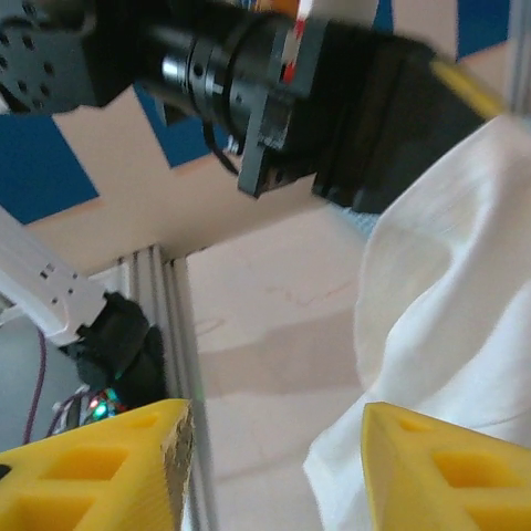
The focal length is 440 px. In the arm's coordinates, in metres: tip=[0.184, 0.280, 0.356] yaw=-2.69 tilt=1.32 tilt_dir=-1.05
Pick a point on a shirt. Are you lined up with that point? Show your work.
Shirt: at (496, 298)
Where the gripper would land if lowered straight down: below the image
Offset right in the image ≈ 0.071 m
Offset up in the image ≈ 0.066 m
Image right, in the arm's axes = (cos(yaw), sin(yaw)) = (cos(-2.69), sin(-2.69)) = (-0.900, -0.436)
Image up, in the arm's axes = (-sin(yaw), cos(yaw)) = (0.436, -0.900)
Move = offset right · image right + offset up · image up = 0.071 · (-0.900, -0.436) + 0.066 · (0.436, -0.900) = (-0.035, -0.090) m
Target = tip + move = (0.184, 0.280) + (-0.035, -0.090) = (0.149, 0.190) m
Distance to move = √((-0.035)² + (-0.090)²) = 0.097 m
Lined up (within 0.02 m)? 0.097 ≥ 0.02, so no
